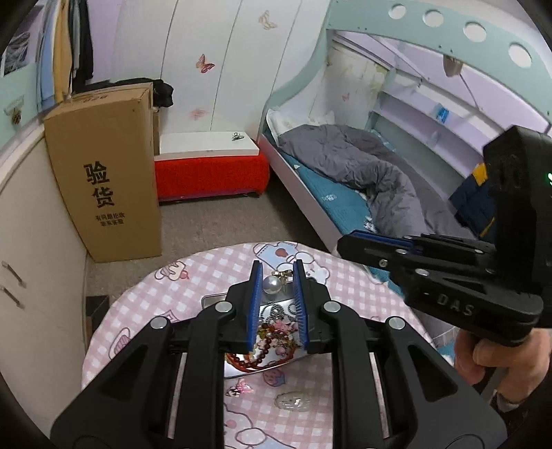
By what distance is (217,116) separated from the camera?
1.34 meters

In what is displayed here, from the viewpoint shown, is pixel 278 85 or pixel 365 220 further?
pixel 278 85

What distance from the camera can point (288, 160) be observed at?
126.8 cm

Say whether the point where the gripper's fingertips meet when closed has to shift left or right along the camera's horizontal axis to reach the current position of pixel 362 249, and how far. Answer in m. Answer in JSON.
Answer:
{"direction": "right", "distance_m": 0.058}

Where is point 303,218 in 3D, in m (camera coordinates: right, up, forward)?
(0.187, -0.032, 1.547)

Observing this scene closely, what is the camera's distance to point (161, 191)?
1.15 metres

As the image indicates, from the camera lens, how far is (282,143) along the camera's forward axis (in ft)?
4.32

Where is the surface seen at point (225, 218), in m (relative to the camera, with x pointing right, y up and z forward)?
(-0.338, -0.030, 1.352)

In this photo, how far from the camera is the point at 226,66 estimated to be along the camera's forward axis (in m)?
1.10

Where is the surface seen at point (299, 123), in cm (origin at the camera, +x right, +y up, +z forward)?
(16.6, 67.3, 148.8)

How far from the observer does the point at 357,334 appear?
0.201 feet

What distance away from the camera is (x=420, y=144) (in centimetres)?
146.4

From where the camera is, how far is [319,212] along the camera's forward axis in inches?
41.37

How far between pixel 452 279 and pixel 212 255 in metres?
0.31

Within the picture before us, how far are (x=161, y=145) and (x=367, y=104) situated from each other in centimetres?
182.1

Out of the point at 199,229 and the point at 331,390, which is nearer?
the point at 331,390

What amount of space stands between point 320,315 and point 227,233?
48.76 inches

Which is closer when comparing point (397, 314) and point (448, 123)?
point (397, 314)

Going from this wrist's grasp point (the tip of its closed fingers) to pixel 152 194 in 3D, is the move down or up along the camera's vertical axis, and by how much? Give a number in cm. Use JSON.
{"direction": "up", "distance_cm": 11.9}

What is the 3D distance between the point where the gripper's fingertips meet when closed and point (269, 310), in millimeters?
180

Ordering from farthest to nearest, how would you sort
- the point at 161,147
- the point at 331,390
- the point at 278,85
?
the point at 278,85
the point at 161,147
the point at 331,390

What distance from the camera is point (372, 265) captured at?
125mm

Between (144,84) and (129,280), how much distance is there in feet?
3.06

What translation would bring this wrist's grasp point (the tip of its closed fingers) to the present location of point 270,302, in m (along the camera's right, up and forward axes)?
(-0.009, -0.090, 0.154)

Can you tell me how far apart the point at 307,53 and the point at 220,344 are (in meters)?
1.69

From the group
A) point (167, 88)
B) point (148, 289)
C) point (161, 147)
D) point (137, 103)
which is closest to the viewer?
point (148, 289)

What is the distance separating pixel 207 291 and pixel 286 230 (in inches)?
45.20
